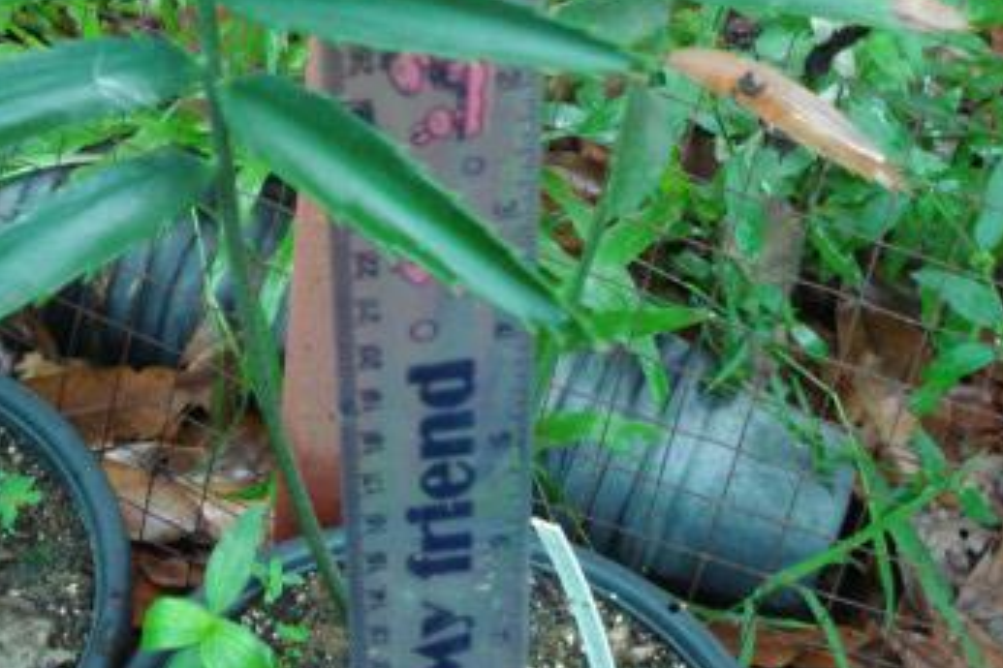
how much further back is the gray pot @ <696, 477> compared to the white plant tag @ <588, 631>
20.3 centimetres more distance.
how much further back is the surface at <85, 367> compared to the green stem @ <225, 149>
41.3 centimetres more distance.
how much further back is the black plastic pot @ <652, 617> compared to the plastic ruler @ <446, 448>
20.9 centimetres more distance.
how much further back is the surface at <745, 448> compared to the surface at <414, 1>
42.9 centimetres more distance.
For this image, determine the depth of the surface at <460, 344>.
Estimated at 70.4 centimetres.
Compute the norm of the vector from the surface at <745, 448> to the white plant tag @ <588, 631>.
Approximately 21.8 centimetres.
